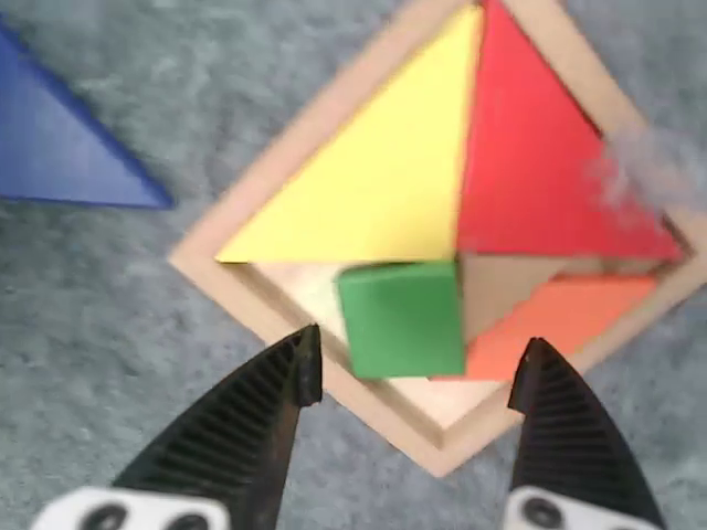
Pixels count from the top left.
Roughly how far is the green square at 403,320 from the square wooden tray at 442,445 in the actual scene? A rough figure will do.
0.05 meters or so.

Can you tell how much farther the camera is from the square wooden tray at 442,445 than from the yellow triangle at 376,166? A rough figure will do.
Just about 0.04 meters.

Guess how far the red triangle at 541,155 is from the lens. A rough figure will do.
The depth is 0.14 meters.

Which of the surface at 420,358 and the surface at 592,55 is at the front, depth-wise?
The surface at 592,55 is nearer the lens.

